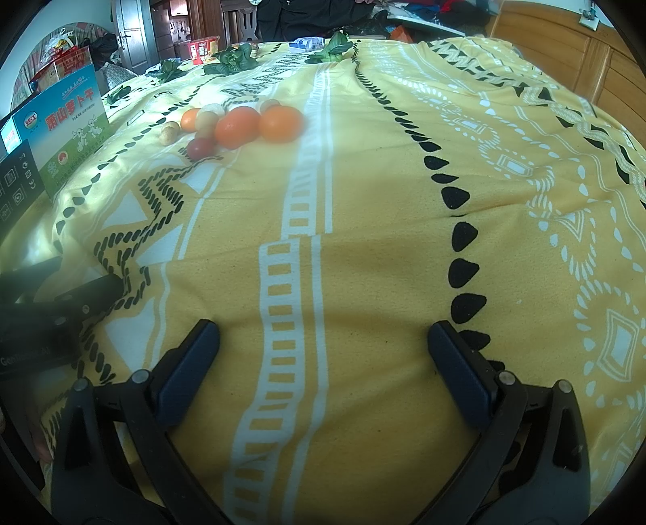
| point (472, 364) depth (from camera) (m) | 0.067 |
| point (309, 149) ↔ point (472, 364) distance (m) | 0.173 |
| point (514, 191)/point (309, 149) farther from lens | point (309, 149) |
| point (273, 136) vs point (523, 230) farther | point (273, 136) |
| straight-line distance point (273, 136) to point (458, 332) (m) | 0.192 |
